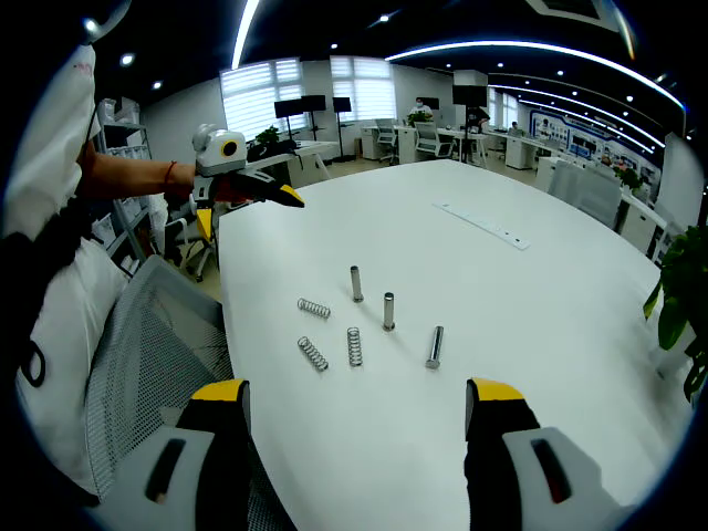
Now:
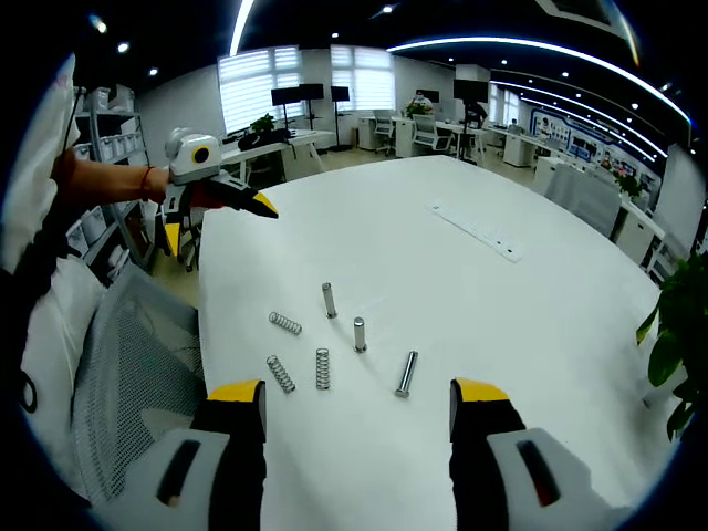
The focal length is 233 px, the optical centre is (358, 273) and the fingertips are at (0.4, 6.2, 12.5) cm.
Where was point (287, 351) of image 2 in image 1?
[317, 333]
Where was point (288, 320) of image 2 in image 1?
[316, 305]
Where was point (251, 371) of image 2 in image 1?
[281, 354]
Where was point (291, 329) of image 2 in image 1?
[320, 313]
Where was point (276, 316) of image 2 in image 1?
[304, 303]
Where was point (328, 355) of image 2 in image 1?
[358, 334]
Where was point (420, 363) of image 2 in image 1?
[446, 337]
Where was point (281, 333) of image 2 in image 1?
[310, 318]
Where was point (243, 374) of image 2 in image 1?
[273, 357]
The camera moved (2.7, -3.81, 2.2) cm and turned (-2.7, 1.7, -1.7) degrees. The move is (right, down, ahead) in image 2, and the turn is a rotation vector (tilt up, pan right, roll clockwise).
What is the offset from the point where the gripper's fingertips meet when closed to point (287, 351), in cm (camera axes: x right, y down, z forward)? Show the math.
Same point in image 1: (317, 333)
Lens distortion: too large to triangulate
Depth by eye ≈ 29.1 cm
Right of the camera ≈ -9.6 cm
Down from the camera ≈ 10.4 cm
From the fingertips = (right, down, depth) − fingertips = (-9.6, 10.4, 29.1) − (0.4, 6.2, 12.5) = (-10.0, 4.2, 16.6) cm
Between the fingers? no
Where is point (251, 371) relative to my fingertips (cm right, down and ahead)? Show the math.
Same point in image 1: (281, 354)
Lens distortion: too large to triangulate
Depth by eye ≈ 26.6 cm
Right of the camera ≈ -14.1 cm
Down from the camera ≈ 12.9 cm
From the fingertips = (right, down, depth) − fingertips = (-14.1, 12.9, 26.6) − (0.4, 6.2, 12.5) = (-14.5, 6.7, 14.1) cm
Between the fingers? no
